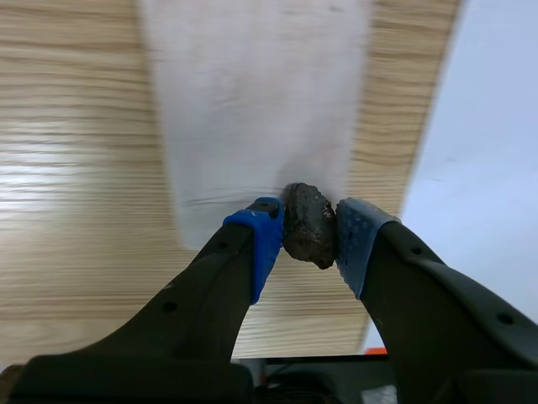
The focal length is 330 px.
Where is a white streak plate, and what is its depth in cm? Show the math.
Location: (252, 109)
Edge pixels: (160, 124), (354, 124)
Size in the image = 354 - 160 = 194 px
Real size ≈ 6.6 cm
Depth = focal length · real size / size in the image = 330 · 6.6 / 194 = 11.2 cm
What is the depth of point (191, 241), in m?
0.14
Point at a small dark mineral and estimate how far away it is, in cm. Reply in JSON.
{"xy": [308, 220], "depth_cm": 12.9}
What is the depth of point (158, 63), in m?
0.10
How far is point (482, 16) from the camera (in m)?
0.10
